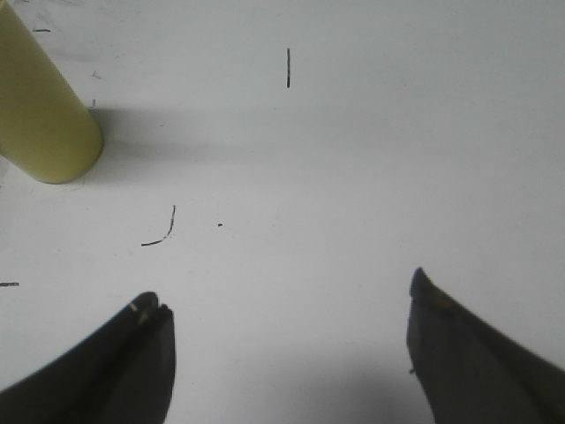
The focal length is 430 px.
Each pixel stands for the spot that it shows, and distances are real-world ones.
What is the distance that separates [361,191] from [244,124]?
107mm

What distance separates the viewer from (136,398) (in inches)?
3.65

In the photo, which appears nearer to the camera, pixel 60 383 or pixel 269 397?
pixel 60 383

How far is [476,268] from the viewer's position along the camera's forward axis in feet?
1.019

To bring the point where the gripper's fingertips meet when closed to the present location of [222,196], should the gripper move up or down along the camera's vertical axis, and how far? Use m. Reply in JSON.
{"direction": "up", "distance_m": 0.036}

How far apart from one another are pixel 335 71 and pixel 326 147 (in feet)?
0.237

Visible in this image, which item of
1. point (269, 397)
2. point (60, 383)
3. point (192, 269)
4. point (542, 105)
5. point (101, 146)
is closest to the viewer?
point (60, 383)

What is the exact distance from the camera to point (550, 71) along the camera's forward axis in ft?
1.219

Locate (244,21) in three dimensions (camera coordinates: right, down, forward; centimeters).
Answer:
(-3.1, -15.7, 38.2)

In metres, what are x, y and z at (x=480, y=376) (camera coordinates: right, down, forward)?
(0.036, 0.031, 0.078)

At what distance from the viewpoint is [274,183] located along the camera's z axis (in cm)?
33.1

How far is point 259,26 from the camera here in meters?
0.381

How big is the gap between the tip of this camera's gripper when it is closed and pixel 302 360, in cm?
18.7

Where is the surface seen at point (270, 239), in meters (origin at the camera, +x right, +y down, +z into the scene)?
(-0.007, 0.028, 0.316)

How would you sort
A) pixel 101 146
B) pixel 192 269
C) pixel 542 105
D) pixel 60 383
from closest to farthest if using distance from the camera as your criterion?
pixel 60 383, pixel 192 269, pixel 101 146, pixel 542 105

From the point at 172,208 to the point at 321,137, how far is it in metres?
0.128

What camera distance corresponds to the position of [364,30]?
15.05 inches

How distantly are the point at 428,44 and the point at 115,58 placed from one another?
267 mm

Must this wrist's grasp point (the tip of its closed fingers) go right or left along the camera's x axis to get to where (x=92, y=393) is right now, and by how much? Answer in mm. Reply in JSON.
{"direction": "left", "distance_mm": 34}

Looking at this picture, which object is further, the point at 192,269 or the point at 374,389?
the point at 192,269

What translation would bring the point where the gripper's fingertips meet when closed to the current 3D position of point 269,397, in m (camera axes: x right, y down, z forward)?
(-0.009, 0.093, 0.163)

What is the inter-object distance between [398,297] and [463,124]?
15.1 cm

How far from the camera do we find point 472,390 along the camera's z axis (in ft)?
0.267

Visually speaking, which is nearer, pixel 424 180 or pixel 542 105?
pixel 424 180

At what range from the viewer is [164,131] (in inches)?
13.52

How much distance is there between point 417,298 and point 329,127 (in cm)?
25.5

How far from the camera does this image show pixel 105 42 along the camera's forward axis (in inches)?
14.57
